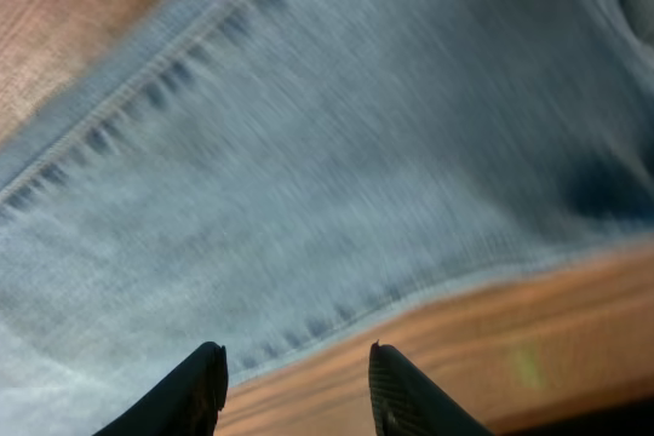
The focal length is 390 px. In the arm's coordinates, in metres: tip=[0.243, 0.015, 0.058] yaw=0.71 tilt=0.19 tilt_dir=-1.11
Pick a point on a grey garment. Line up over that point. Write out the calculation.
Grey garment: pixel (319, 161)
Where the gripper would land: (307, 202)
Gap right in the picture: about 0.004 m
Gap up in the picture: about 0.018 m
Picture right, in the arm's axes = (cos(yaw), sin(yaw)) = (cos(0.71), sin(0.71)) = (0.758, 0.652)
Picture up, in the arm's axes = (-sin(yaw), cos(yaw)) = (-0.652, 0.758)
Move = gap right * picture right + gap up * picture up = 0.004 * (0.758, 0.652) + 0.018 * (-0.652, 0.758) = (-0.009, 0.016) m
New position = tip + move = (0.243, 0.015) + (-0.009, 0.016) = (0.234, 0.031) m
Length of the move = sqrt((-0.009)^2 + 0.016^2) = 0.018 m
Lined up to begin with (within 0.02 m)? 0.018 < 0.02, so yes
